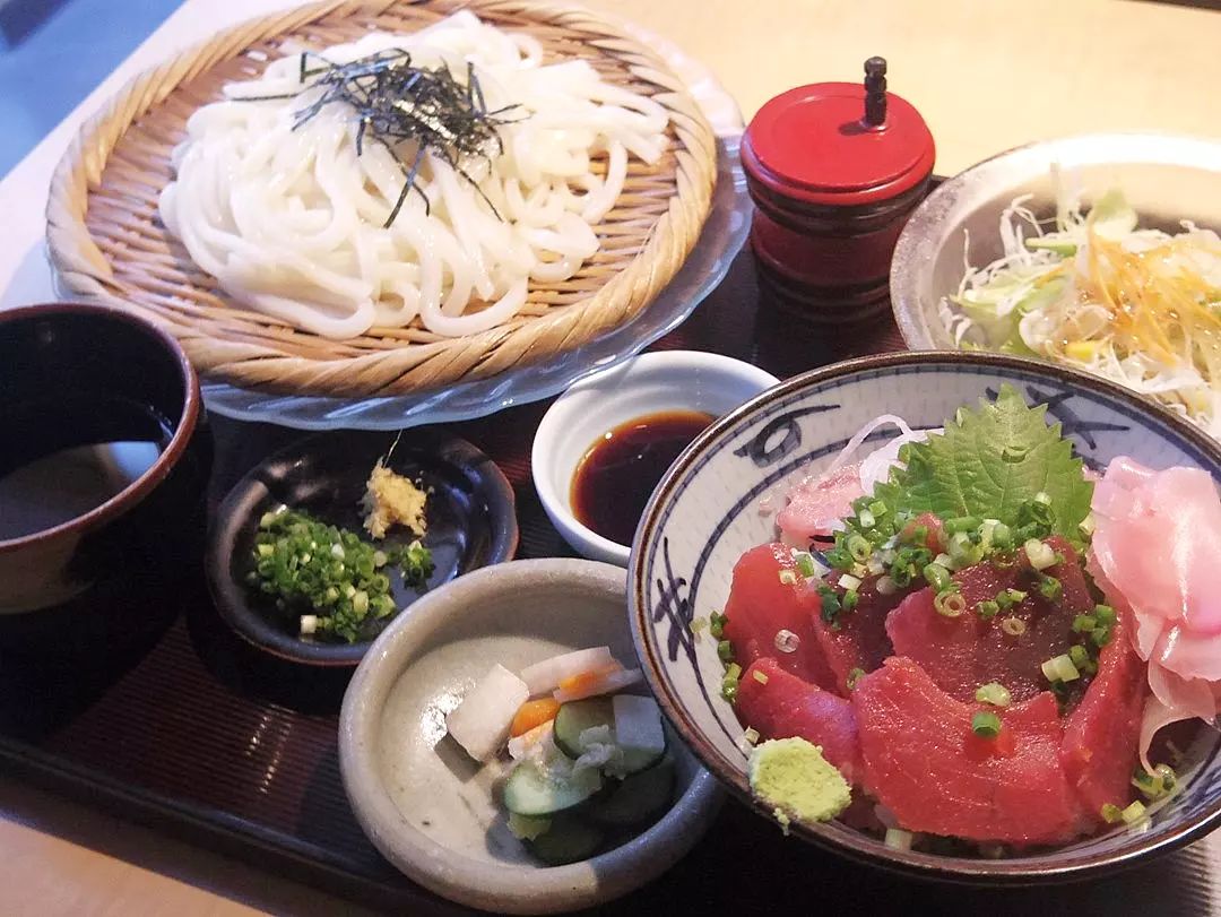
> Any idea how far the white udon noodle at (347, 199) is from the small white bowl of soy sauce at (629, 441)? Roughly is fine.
About 12 cm.
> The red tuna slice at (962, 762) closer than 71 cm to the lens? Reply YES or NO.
YES.
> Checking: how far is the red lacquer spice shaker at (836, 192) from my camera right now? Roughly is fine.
About 43 cm.
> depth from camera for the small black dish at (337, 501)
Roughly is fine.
About 44 cm.
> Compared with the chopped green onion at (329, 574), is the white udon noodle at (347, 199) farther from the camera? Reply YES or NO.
YES.
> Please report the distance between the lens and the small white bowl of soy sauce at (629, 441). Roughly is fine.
About 45 cm.
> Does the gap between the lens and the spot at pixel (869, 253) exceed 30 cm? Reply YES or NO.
YES.
